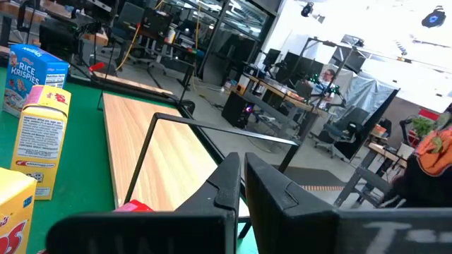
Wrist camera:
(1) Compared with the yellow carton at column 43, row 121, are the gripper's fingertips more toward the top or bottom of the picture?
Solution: bottom
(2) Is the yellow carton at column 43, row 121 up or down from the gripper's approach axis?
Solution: down
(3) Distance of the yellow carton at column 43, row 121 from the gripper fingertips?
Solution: 257 millimetres
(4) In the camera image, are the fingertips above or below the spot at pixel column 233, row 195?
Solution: above
